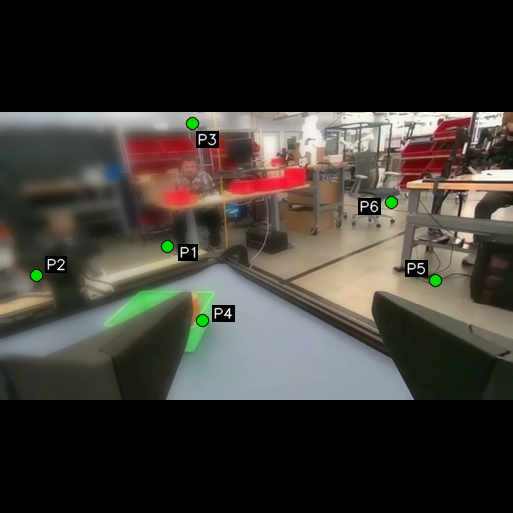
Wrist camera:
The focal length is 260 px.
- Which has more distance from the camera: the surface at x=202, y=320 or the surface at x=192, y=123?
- That would be the surface at x=192, y=123.
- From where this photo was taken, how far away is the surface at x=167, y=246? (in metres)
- About 3.54 m.
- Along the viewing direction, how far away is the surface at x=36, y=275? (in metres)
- That's 0.50 m.
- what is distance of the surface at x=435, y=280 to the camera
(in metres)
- Somewhere near 2.26 m.
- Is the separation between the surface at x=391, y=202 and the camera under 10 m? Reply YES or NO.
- YES
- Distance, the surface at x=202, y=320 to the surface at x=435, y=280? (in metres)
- Estimated: 2.48 m.
